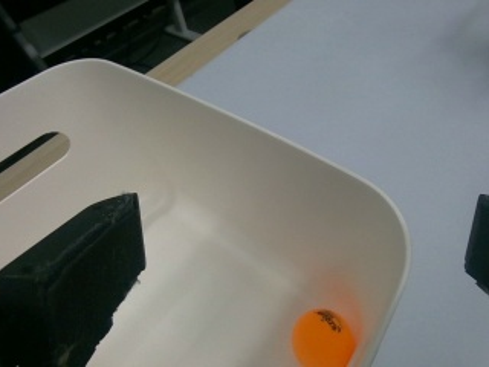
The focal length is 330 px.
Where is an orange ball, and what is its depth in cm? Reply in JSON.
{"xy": [323, 337], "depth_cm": 22.7}
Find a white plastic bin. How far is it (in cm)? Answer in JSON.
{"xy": [275, 236], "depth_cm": 25.1}
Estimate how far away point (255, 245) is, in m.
0.283
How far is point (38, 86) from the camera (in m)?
0.224
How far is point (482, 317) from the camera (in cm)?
24.5
